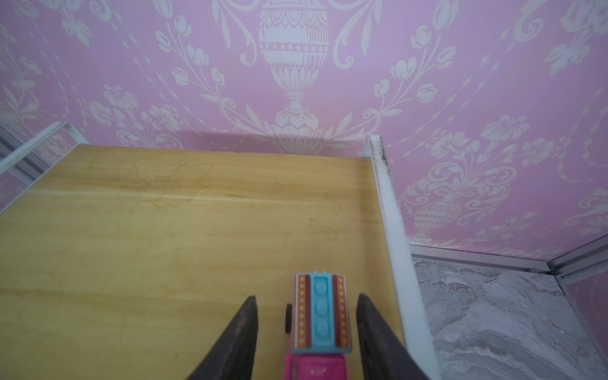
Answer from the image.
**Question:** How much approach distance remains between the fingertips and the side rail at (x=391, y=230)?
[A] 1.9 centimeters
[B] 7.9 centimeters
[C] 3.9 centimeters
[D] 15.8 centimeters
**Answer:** C

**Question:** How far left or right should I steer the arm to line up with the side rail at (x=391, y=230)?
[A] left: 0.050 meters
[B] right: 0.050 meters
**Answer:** B

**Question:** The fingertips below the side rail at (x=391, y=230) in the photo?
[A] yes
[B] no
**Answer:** A

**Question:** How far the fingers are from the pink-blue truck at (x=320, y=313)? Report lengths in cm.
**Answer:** 0.7 centimeters.

